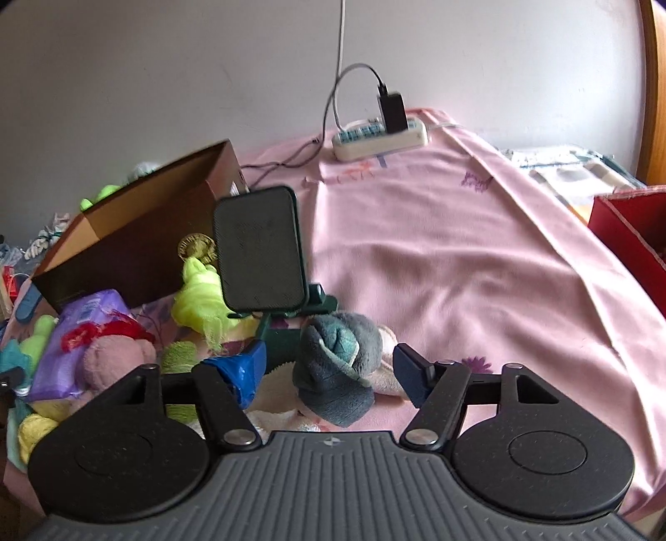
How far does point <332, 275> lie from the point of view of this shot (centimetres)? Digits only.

30.2

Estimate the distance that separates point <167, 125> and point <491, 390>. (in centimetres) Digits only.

83.4

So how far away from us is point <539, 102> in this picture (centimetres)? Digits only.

65.6

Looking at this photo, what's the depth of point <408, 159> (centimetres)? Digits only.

47.7

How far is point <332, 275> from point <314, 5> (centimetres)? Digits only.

63.1

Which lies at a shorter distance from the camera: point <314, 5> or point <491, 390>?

point <491, 390>

